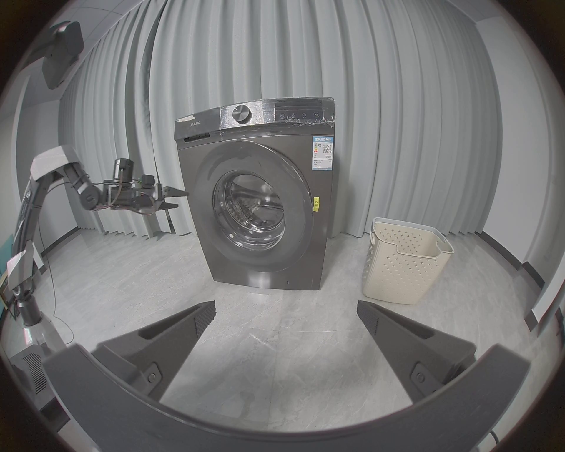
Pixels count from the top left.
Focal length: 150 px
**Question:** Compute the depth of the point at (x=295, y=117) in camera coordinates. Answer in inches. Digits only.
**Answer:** 16.2

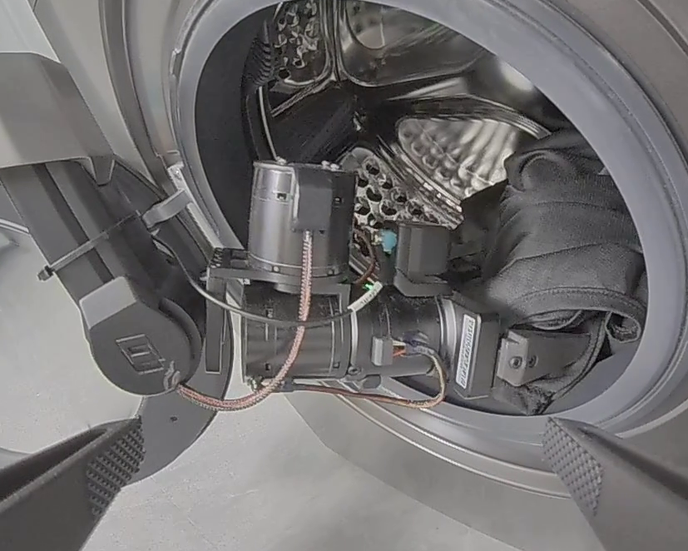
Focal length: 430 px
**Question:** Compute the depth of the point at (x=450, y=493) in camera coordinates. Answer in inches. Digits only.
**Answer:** 18.1

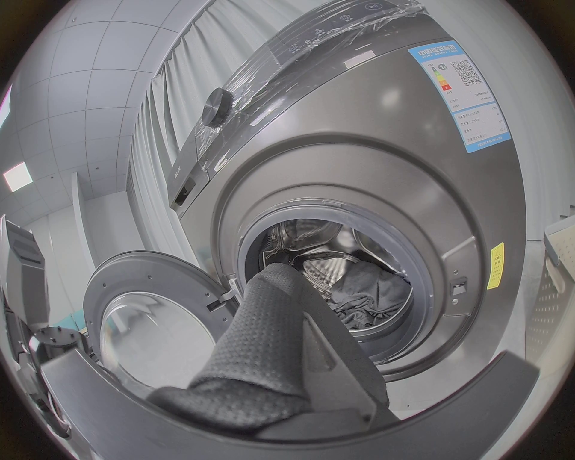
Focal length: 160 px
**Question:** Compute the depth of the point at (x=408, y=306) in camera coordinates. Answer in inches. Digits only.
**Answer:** 8.2

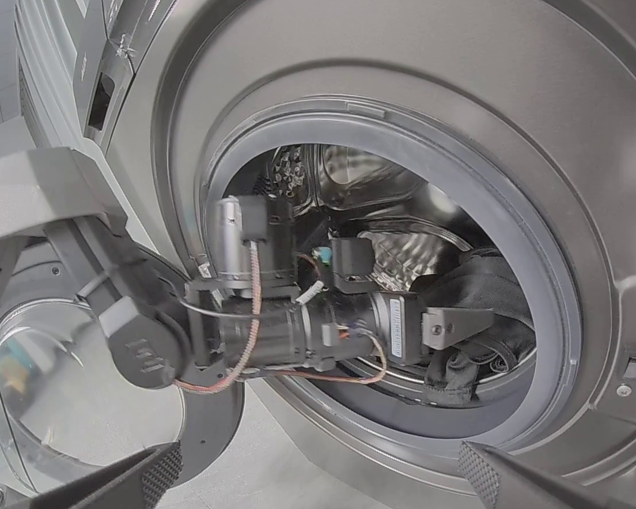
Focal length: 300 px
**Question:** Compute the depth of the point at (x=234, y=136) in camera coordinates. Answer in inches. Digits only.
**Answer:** 7.6

